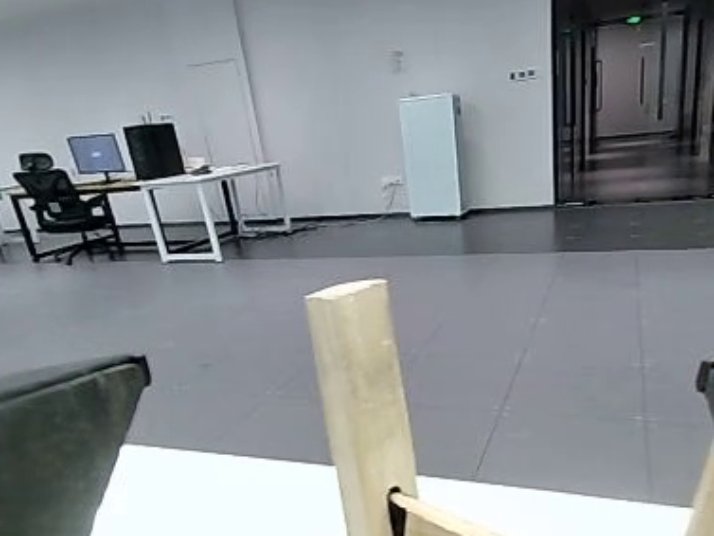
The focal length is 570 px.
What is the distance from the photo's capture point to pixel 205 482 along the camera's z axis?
1.704 feet

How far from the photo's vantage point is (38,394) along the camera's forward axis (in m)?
0.079

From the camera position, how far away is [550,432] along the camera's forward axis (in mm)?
1616

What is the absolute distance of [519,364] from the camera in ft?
6.969

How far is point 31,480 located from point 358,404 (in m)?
0.141

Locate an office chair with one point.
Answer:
(65,201)

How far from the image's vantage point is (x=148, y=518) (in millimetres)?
482

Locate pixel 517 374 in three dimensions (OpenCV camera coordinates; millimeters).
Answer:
(597, 392, 2051)

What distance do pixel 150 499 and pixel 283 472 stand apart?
11.4cm

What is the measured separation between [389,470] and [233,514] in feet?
0.980

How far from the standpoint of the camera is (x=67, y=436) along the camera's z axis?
83 mm

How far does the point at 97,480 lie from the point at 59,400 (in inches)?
0.68

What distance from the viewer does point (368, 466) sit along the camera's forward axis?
0.216 meters

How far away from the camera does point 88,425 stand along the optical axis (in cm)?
8.7

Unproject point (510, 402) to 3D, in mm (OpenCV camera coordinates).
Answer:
(513, 450, 1845)
